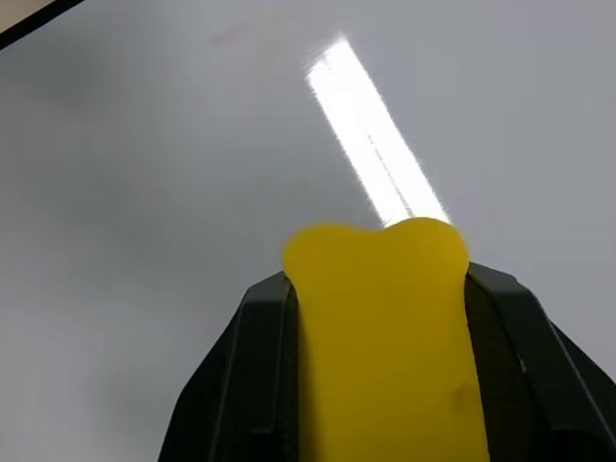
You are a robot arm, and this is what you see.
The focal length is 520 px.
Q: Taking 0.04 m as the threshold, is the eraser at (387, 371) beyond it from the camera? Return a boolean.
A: True
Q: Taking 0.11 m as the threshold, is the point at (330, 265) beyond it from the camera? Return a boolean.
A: False
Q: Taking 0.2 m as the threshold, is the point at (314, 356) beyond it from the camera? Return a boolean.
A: False
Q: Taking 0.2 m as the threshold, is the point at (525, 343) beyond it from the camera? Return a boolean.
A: False
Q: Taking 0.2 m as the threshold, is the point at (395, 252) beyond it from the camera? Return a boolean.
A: False
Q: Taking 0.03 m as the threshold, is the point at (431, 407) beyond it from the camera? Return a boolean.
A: True
